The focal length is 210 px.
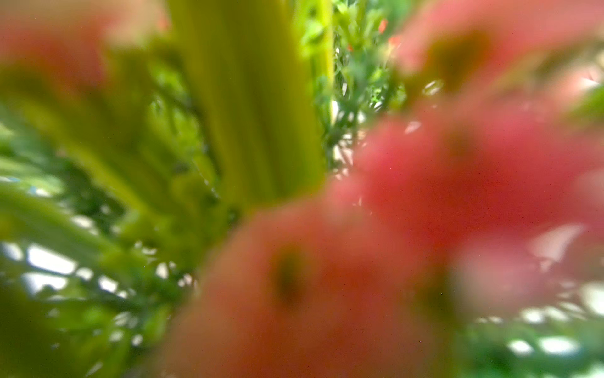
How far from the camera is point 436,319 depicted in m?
0.05

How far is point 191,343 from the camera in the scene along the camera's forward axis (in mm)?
63

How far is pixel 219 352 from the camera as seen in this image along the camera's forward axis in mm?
49

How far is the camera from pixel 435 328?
5.4 cm

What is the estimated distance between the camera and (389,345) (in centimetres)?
8.5

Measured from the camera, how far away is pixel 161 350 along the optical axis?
0.07m
